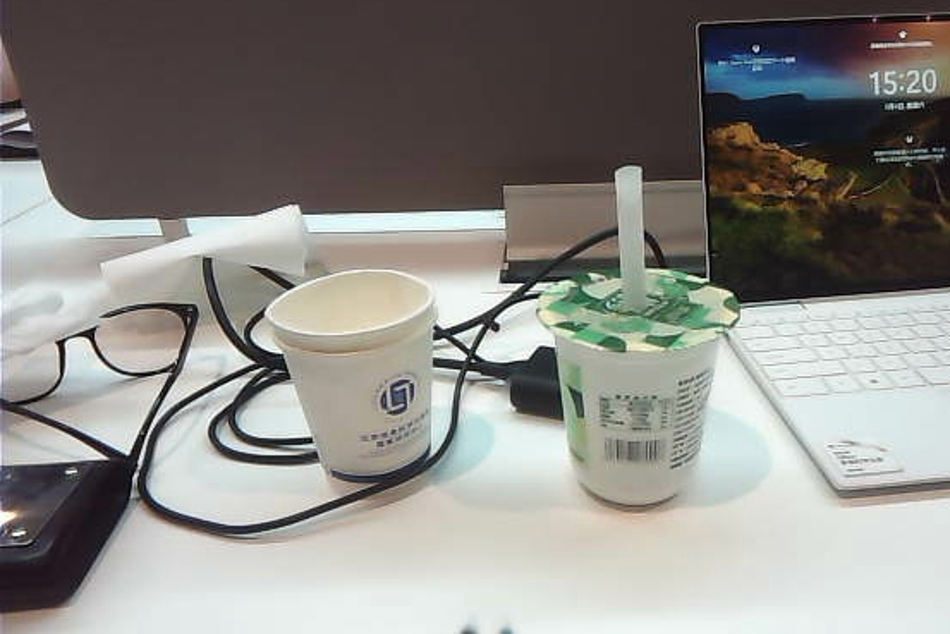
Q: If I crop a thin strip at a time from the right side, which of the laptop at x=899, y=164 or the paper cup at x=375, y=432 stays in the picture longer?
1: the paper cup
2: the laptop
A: 1
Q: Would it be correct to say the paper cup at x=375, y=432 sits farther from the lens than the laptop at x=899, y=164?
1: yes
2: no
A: 2
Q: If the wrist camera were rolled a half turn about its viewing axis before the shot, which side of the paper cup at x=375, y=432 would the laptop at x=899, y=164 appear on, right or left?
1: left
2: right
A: 1
